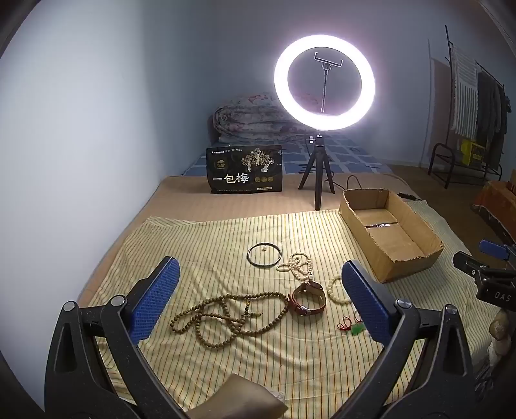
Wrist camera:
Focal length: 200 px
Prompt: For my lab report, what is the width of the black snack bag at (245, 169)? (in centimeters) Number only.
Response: 15.1

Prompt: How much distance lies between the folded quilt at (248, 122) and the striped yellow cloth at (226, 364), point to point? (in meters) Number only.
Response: 1.263

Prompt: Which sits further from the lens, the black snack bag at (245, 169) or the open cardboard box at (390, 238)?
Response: black snack bag

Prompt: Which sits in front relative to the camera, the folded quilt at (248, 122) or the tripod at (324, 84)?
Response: tripod

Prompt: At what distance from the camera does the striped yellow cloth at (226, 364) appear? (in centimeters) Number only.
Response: 21.0

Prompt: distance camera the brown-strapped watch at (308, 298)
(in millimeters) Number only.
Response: 302

